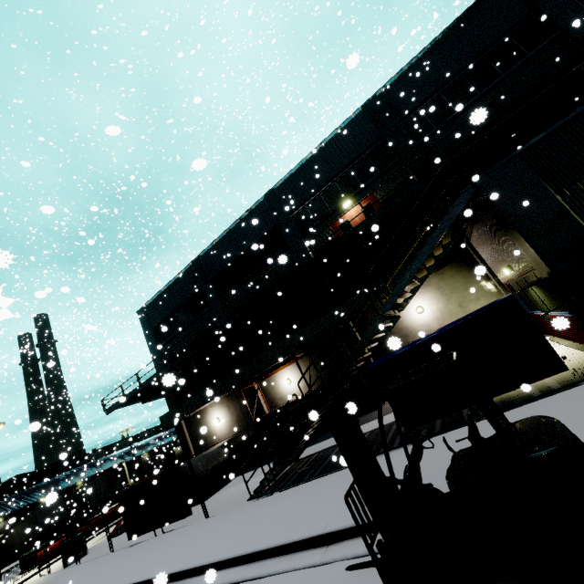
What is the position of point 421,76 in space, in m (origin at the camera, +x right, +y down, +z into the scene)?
(6.99, -11.67, 15.80)

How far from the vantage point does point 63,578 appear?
12.7 meters

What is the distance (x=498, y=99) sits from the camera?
1403cm

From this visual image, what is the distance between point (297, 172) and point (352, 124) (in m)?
4.26

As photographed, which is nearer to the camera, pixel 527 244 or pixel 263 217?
pixel 527 244

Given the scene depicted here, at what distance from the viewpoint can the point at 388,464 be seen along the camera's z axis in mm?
3490

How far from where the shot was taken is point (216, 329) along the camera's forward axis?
58.1ft

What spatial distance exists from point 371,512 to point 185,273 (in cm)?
2283

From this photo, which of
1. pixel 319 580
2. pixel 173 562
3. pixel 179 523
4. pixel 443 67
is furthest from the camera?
pixel 443 67

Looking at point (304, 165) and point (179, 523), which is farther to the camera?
point (304, 165)

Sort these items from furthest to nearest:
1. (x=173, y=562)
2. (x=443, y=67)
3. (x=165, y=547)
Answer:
(x=443, y=67)
(x=165, y=547)
(x=173, y=562)

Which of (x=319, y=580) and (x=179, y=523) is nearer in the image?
(x=319, y=580)

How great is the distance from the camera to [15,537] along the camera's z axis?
3522cm

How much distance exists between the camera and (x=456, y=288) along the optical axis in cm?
1448

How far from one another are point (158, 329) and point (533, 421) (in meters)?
26.4

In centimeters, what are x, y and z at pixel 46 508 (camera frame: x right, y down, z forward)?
(-2848, 2510, 3381)

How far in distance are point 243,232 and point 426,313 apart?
13.3 meters

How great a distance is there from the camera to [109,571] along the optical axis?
10062mm

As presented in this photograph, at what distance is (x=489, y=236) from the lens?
1038 cm

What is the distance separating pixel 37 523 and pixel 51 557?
1901 cm

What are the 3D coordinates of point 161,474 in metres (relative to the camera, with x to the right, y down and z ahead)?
(-5.28, 7.38, 11.77)

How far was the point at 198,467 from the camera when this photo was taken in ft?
49.2

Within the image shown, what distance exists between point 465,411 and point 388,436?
2591mm
